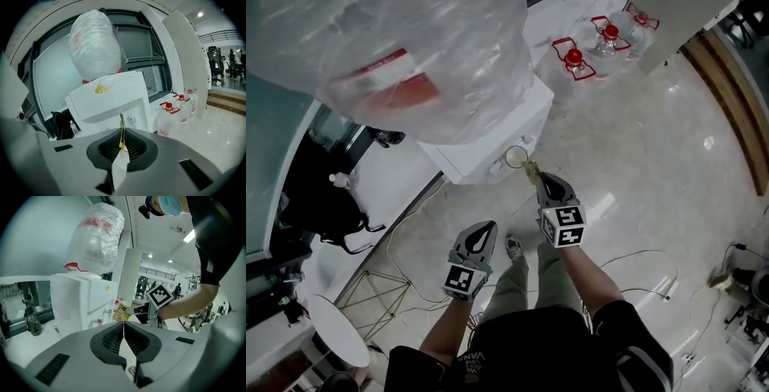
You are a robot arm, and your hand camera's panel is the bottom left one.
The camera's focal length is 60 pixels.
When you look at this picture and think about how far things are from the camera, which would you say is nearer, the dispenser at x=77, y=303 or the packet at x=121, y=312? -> I'd say the dispenser.
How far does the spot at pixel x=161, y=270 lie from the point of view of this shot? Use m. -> Roughly 5.093 m from the viewpoint.
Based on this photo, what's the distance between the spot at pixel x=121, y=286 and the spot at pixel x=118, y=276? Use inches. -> approx 11.0 in
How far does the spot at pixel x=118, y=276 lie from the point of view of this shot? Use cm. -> 153.0 cm or so.
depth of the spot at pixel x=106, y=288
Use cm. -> About 24.6 cm.
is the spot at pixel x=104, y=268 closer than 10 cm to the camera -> No
